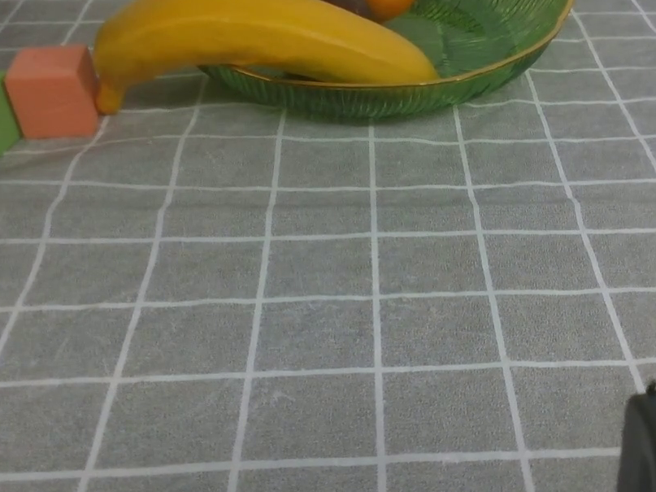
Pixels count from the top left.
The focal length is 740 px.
- far object the spot at pixel (480, 379) vs the spot at pixel (626, 19): the spot at pixel (626, 19)
- plate pixel: (484, 13)
- the spot at pixel (633, 386) z distance from camera: 26.1 cm
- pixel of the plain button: no plain button visible
